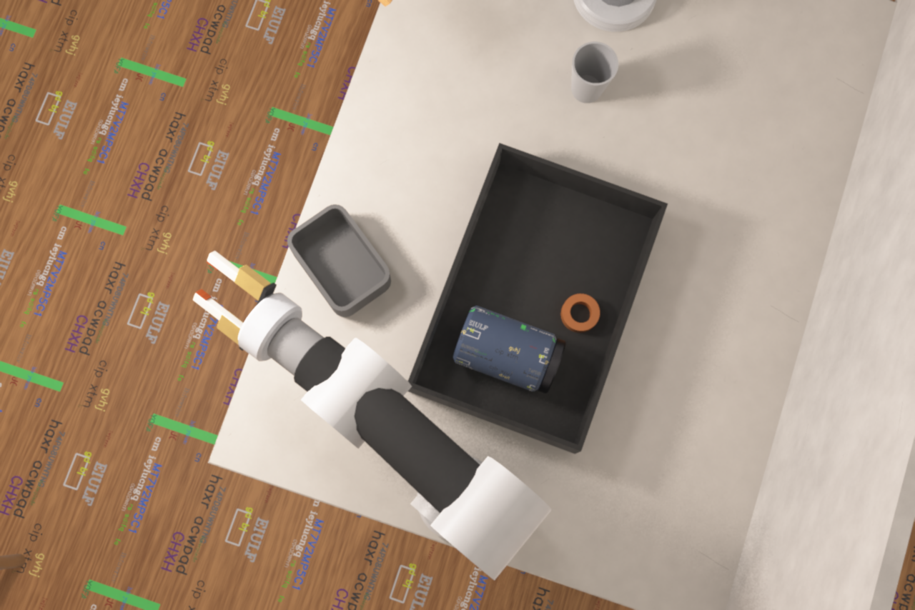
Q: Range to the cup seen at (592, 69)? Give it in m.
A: 1.70 m
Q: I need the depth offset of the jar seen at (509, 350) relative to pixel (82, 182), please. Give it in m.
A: -0.96 m
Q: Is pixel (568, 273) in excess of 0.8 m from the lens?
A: yes
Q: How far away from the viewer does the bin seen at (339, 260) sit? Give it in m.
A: 1.66 m
